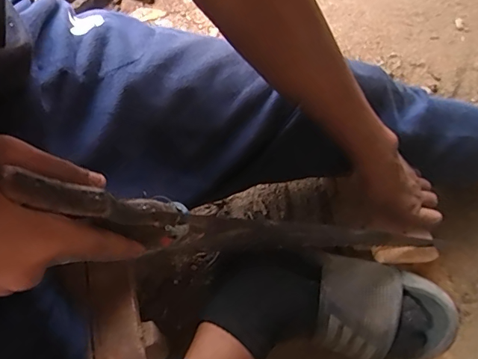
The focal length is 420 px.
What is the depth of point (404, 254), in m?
0.455
